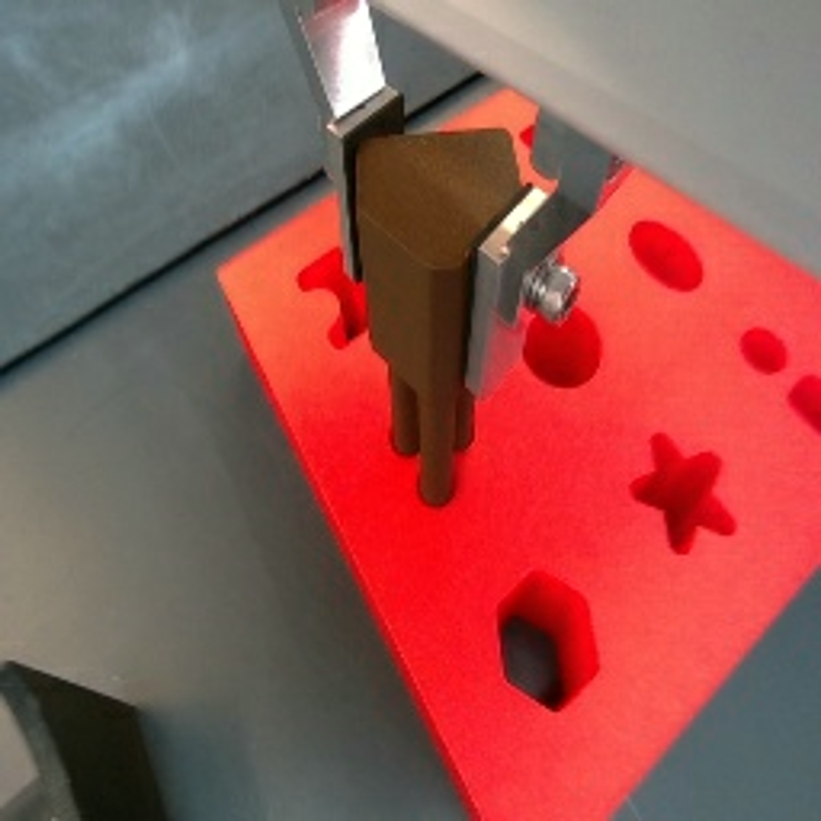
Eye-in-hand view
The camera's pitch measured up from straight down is 31 degrees.
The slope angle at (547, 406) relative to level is 1 degree.
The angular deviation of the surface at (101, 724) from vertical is 0 degrees.
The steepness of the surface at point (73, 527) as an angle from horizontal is 0 degrees.
